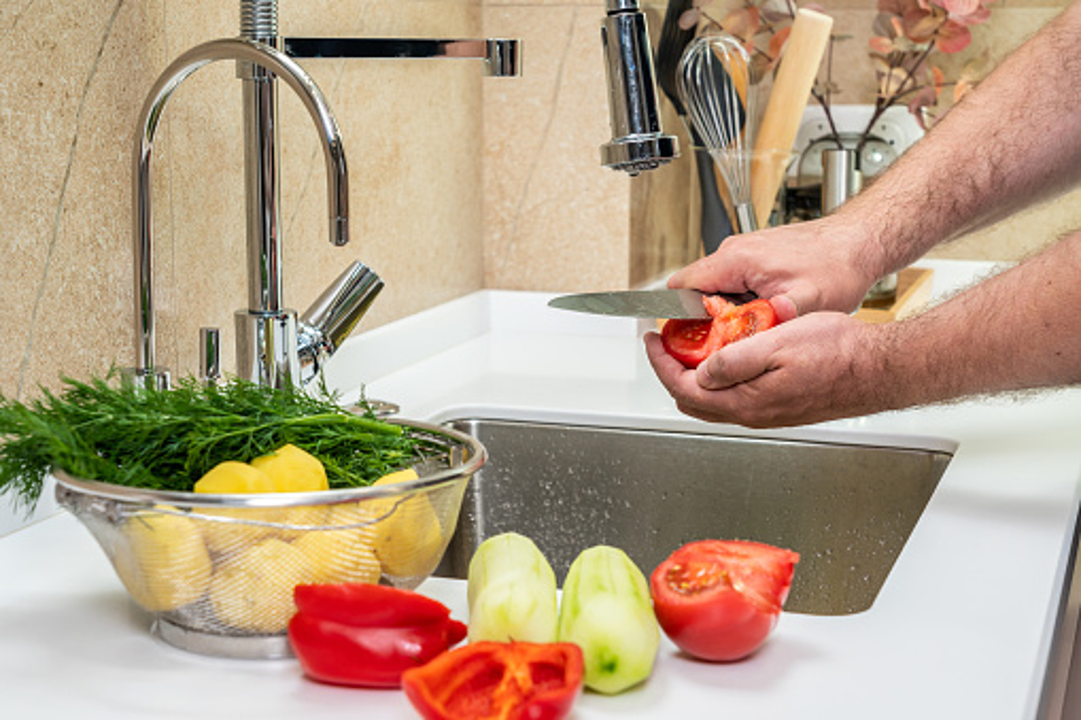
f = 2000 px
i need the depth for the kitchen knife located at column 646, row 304 4.5ft.
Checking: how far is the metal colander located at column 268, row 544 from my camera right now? 3.1ft.
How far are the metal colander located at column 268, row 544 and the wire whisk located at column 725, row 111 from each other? 3.9ft.
